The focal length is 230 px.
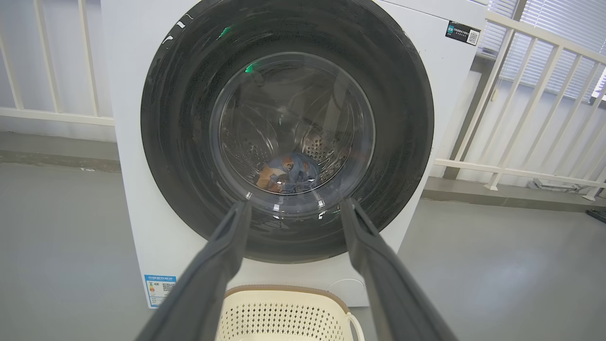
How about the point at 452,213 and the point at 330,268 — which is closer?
the point at 330,268

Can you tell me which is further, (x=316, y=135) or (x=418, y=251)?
(x=418, y=251)

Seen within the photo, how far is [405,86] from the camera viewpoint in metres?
0.344

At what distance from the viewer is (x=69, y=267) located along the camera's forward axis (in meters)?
0.590

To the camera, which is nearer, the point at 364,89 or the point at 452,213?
the point at 364,89

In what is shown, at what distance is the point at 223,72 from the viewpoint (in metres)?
0.346

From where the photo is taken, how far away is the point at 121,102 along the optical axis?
13.44 inches

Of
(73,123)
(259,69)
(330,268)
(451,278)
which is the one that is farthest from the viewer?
(73,123)

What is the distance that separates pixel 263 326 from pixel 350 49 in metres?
0.584

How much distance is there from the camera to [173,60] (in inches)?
12.16

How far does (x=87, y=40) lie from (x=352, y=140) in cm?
108.6

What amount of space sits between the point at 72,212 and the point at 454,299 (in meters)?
1.301

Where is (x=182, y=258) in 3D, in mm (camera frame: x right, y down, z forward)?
(-245, 195, 470)

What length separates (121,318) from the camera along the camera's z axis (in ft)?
1.639

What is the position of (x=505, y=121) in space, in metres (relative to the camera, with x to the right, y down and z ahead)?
(1.006, -0.213, 1.103)

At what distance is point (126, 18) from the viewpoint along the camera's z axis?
0.298 meters

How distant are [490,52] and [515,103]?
289 mm

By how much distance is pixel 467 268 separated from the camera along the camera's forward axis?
0.812 m

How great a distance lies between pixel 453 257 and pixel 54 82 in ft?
5.684

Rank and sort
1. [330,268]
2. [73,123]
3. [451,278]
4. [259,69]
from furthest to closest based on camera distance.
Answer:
[73,123], [451,278], [330,268], [259,69]

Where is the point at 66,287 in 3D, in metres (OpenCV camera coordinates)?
(-0.589, 0.307, 0.537)

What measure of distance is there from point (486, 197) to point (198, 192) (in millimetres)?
1428

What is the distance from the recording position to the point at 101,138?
42.28 inches
